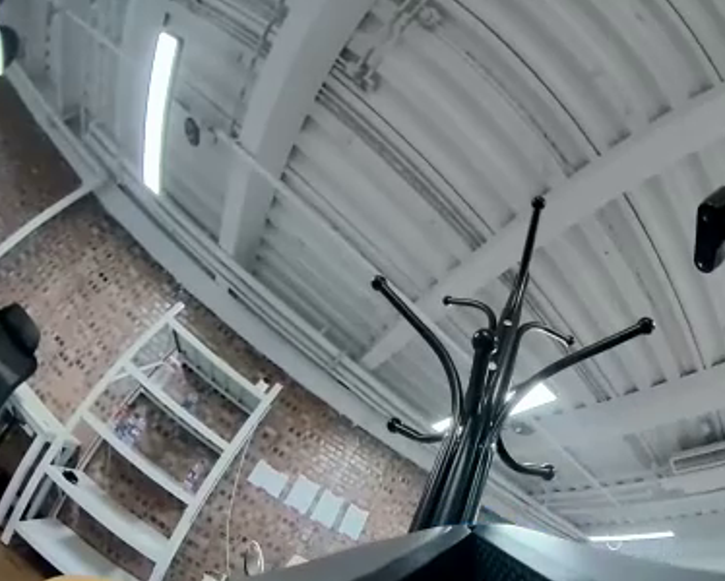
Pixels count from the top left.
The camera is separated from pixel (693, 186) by 36.3 in.
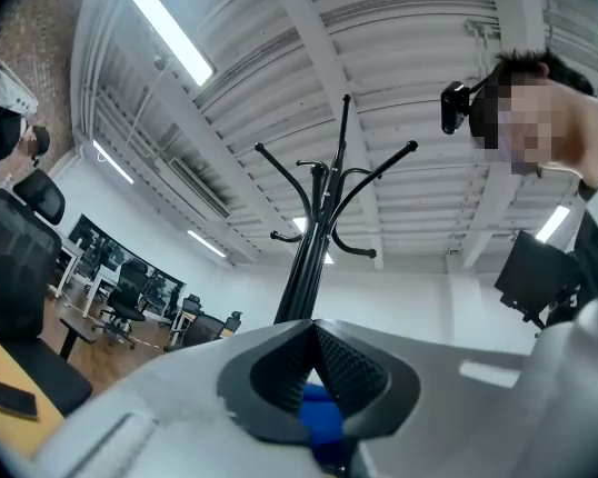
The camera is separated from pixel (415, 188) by 71.0 in.
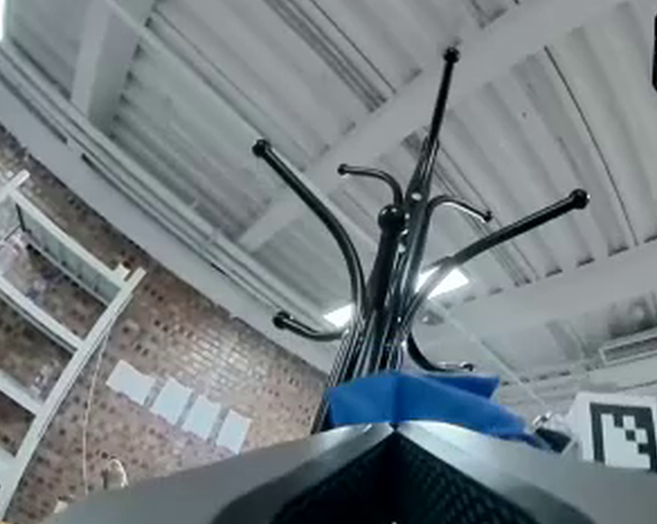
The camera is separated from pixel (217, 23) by 68.9 in.
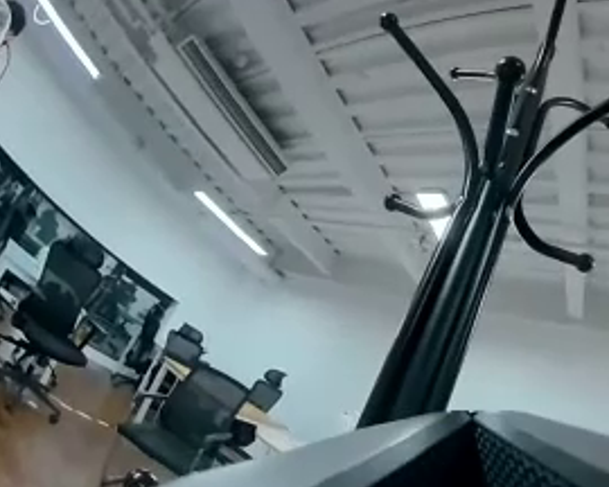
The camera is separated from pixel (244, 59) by 111.9 in.
